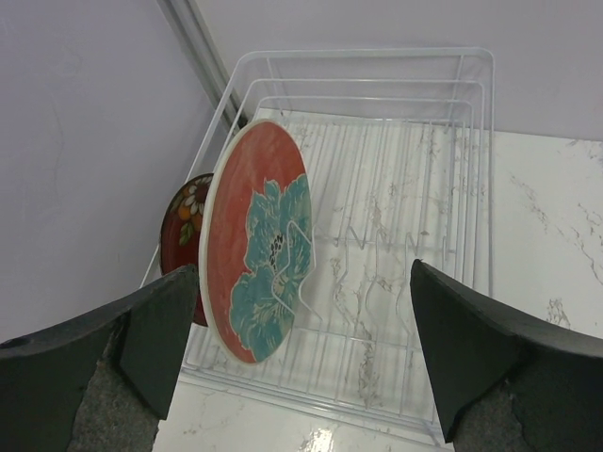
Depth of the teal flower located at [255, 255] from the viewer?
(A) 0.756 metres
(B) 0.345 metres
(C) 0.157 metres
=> B
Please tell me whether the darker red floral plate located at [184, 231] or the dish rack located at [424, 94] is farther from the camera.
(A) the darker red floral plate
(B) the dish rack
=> B
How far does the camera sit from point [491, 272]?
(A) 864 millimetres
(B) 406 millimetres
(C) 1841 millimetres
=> B
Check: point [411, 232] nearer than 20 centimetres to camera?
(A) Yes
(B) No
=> B
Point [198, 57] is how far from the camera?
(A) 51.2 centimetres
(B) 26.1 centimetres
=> A
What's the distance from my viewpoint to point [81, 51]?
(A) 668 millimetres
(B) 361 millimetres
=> B
